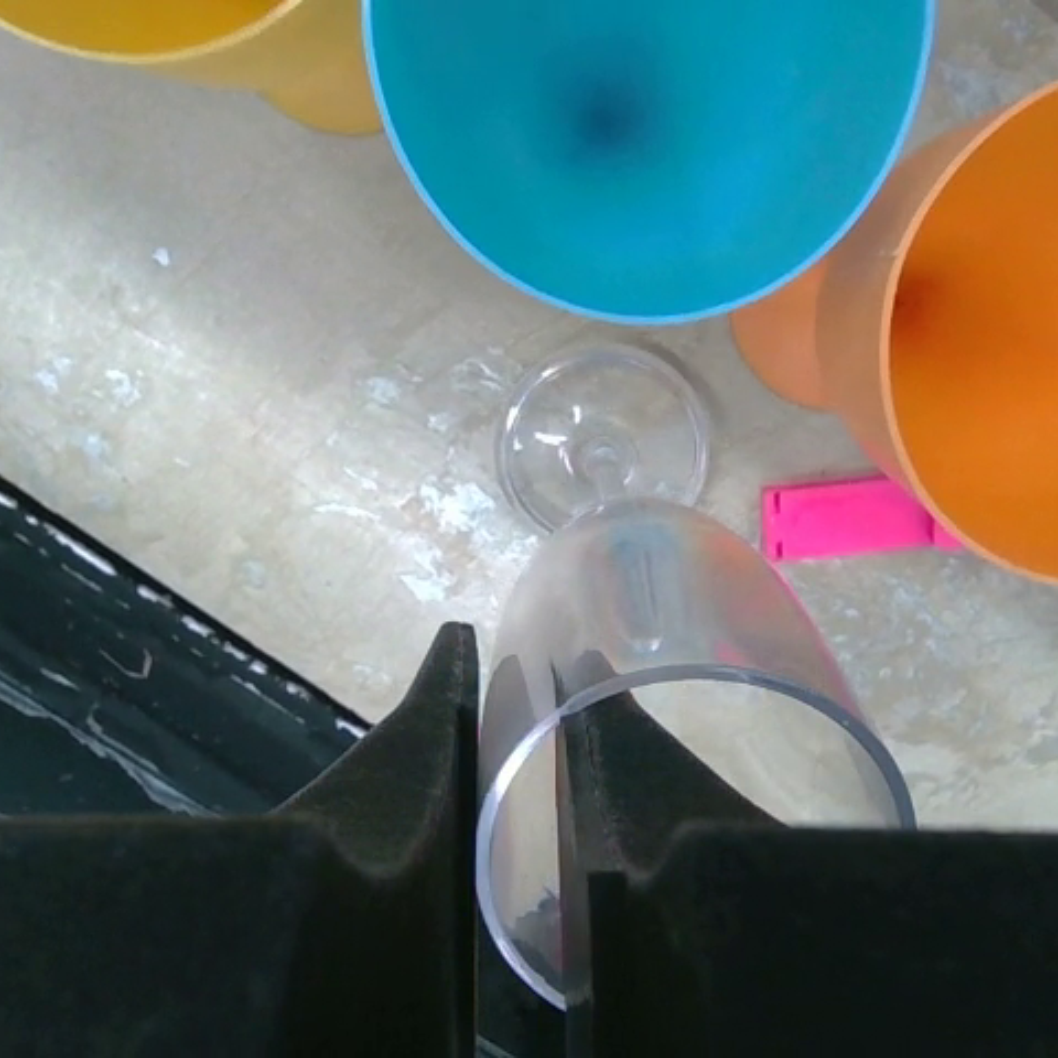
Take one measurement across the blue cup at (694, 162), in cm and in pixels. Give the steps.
True size ≈ 7.2 cm
Edges: (402, 162), (893, 162)
Size in pixels = 893 - 402 = 491 px
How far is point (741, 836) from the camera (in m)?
0.034
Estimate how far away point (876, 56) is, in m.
0.147
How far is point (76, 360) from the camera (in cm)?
31.7
